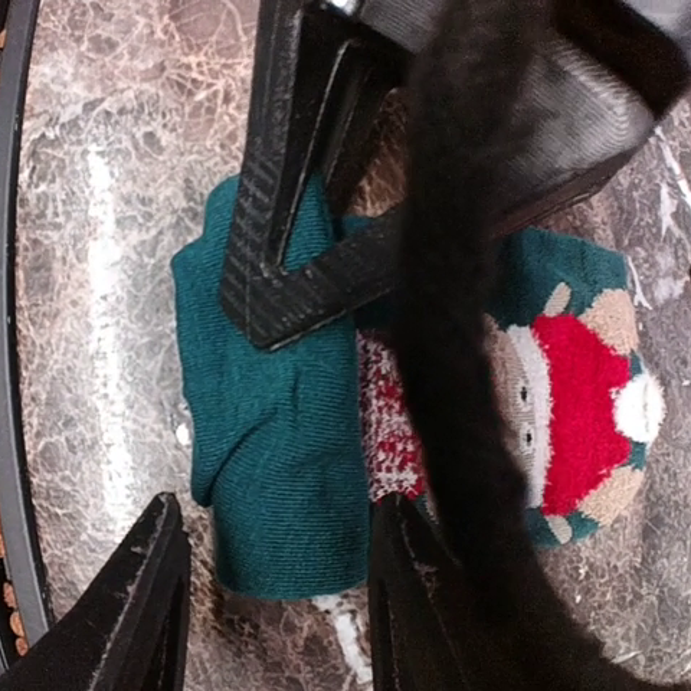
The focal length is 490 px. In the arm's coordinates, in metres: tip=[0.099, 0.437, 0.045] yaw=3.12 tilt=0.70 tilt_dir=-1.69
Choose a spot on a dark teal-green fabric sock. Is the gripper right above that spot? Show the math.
Dark teal-green fabric sock: at (278, 474)
Going straight down, the gripper lands at: (277, 510)
Offset right in the picture: about 0.000 m
Offset up in the picture: about 0.007 m
Picture right, in the arm's axes = (cos(yaw), sin(yaw)) = (cos(3.12), sin(3.12)) = (-1.000, 0.022)
Picture up, in the arm's axes = (-sin(yaw), cos(yaw)) = (-0.022, -1.000)
Move = offset right * picture right + offset up * picture up = 0.000 * (-1.000, 0.022) + 0.007 * (-0.022, -1.000) = (0.000, -0.007) m
Goal = tip + move = (0.099, 0.437) + (0.000, -0.007) = (0.099, 0.430) m
Length of the move = sqrt(0.000^2 + (-0.007)^2) = 0.007 m
Lined up (within 0.02 m)? 0.007 < 0.02, so yes
